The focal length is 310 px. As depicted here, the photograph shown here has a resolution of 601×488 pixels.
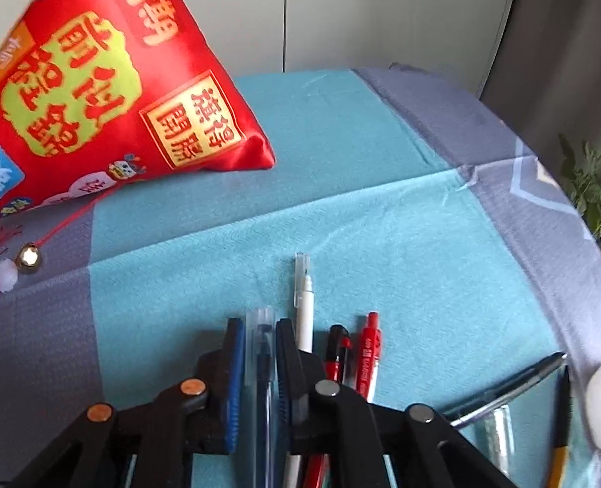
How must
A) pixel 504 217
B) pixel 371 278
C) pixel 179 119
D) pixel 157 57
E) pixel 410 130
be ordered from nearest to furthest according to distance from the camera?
pixel 157 57 < pixel 179 119 < pixel 371 278 < pixel 504 217 < pixel 410 130

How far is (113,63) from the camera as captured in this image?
97mm

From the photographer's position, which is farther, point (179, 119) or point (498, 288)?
point (498, 288)

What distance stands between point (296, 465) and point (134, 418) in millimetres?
69

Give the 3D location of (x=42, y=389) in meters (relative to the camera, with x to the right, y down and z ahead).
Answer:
(-0.126, 0.073, 0.098)

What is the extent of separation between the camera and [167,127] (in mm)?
131

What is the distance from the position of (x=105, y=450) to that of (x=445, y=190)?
22.2 centimetres

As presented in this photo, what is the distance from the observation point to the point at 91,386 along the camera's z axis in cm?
10.6

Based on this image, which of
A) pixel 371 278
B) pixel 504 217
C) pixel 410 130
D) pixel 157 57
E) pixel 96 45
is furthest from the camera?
pixel 410 130

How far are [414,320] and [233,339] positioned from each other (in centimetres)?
9.2

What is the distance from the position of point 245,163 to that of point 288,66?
385 millimetres

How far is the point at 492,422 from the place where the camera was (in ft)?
0.361

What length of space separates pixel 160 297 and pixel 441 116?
0.280 metres

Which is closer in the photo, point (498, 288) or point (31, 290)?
point (31, 290)

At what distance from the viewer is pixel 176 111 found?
12.9cm

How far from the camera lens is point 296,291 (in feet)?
0.471

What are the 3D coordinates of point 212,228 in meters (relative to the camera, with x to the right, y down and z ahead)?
(-0.047, -0.009, 0.158)

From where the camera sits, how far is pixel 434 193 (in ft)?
0.626

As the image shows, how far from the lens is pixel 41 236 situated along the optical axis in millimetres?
144

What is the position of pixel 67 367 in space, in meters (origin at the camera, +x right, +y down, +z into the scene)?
(-0.112, 0.061, 0.108)

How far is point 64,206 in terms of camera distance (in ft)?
0.519

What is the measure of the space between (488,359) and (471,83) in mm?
731

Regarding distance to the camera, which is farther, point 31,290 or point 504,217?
point 504,217
